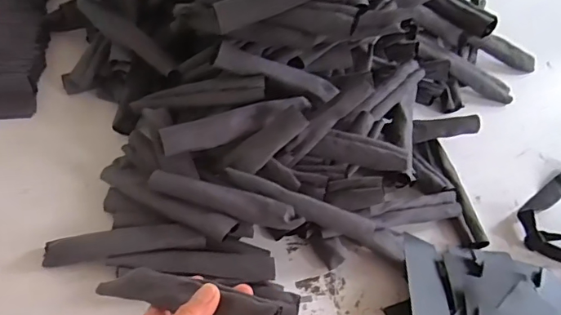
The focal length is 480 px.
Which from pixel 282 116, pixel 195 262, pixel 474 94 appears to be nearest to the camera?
pixel 195 262

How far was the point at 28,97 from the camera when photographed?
64.7cm

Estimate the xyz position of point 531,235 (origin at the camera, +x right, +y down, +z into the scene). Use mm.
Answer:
(314, 100, 636)

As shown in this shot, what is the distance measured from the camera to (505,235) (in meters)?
0.639

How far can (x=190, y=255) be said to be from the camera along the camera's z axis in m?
0.512

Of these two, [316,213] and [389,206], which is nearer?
[316,213]

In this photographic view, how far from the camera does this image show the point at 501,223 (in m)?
0.648

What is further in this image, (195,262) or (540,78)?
(540,78)

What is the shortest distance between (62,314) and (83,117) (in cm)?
29.7

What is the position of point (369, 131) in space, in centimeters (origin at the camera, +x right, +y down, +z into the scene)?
(10.9, -3.1, 61.8)

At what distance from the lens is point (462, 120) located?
695 mm

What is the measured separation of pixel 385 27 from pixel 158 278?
43.0 cm

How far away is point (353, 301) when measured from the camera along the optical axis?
55.5cm

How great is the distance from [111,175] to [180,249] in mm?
142

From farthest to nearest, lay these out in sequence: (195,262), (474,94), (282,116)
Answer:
1. (474,94)
2. (282,116)
3. (195,262)

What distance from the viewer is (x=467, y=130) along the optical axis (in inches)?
26.99

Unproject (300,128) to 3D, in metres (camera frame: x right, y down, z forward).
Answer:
(0.021, -0.033, 0.558)

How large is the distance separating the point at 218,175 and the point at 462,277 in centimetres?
30.0

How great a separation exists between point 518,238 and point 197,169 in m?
0.421

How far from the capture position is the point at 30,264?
514 millimetres

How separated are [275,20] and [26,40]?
0.406 metres

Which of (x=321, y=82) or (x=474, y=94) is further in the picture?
(x=474, y=94)

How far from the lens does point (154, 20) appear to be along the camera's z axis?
26.62 inches
